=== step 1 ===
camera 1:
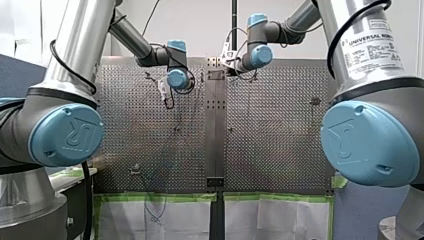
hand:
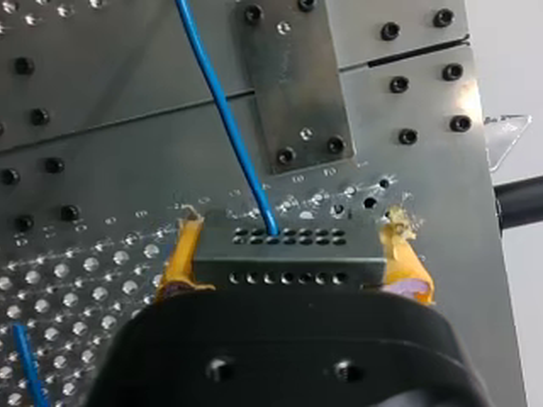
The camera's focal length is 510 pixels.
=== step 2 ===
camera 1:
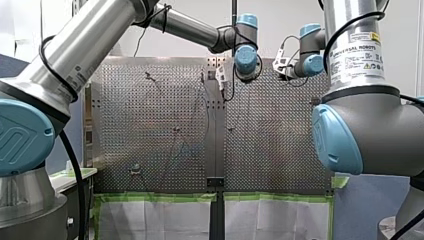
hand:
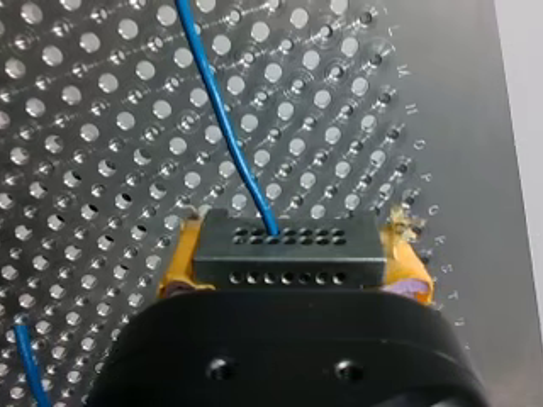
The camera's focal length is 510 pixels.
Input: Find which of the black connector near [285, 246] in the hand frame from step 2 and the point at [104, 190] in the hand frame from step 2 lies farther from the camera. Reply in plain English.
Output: Probably the point at [104, 190] in the hand frame from step 2.
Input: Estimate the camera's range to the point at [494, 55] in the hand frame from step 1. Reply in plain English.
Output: It's 12.3 inches away.
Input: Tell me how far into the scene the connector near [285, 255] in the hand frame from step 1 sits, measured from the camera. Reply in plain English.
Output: Depth: 4.3 inches.
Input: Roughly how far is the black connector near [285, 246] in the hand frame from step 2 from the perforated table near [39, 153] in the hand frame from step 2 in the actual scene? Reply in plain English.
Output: They're about 8.0 inches apart.
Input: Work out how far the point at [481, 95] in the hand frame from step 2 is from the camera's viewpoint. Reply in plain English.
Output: It's 10.4 inches away.
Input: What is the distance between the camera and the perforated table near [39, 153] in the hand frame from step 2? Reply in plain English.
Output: The perforated table near [39, 153] in the hand frame from step 2 sits about 10.8 inches away.
